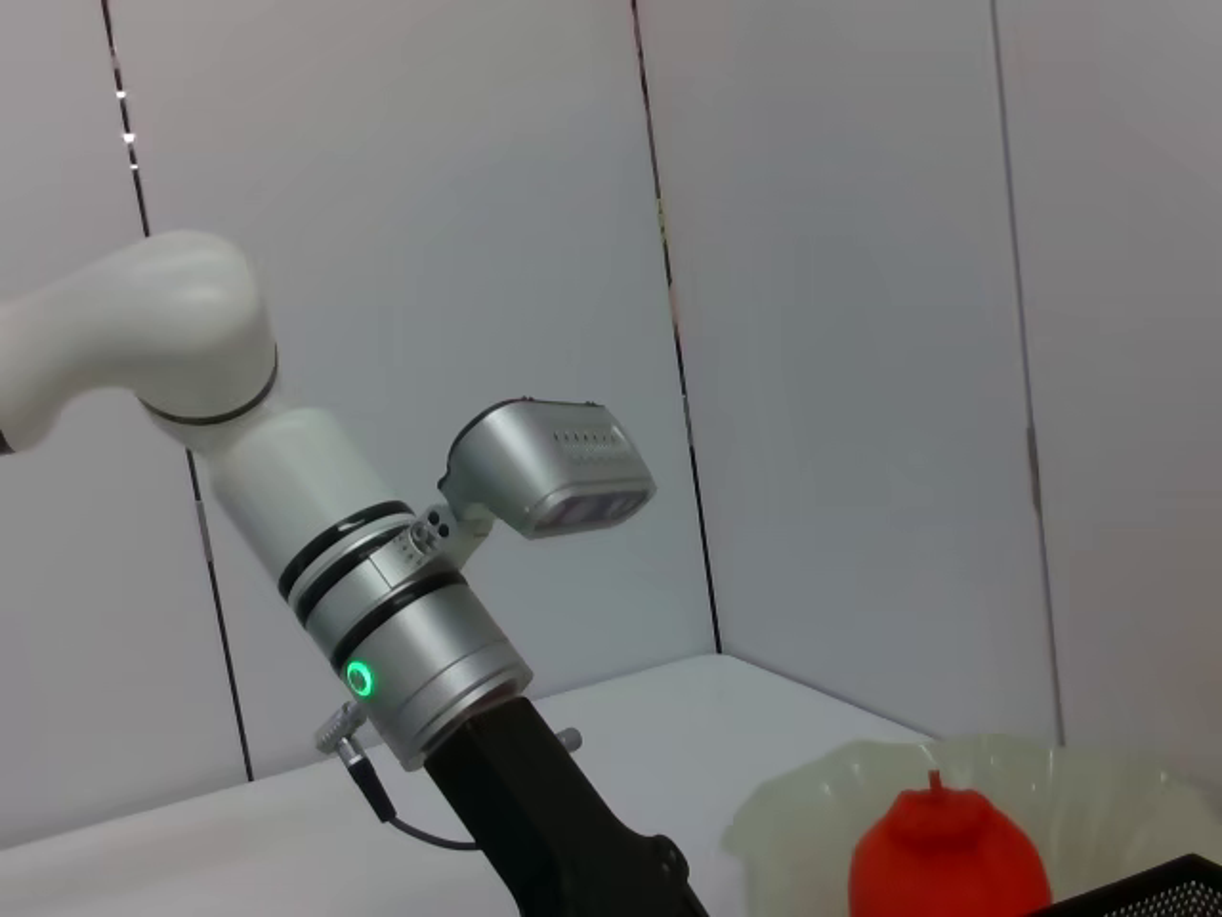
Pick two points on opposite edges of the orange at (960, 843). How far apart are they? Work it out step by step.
Real span ≈ 7.5 cm
Edges: (858, 843), (1033, 843)
Apparent span = 1033 − 858 = 175 px
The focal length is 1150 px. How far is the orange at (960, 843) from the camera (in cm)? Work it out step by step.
Depth = focal length × real span / apparent span = 1150 × 7.5 / 175 = 49.3 cm
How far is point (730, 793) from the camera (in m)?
0.73
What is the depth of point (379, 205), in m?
0.89
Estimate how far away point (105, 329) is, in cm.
44.9
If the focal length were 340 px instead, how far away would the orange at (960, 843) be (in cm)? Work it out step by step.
Depth = focal length × real span / apparent span = 340 × 7.5 / 175 = 14.6 cm
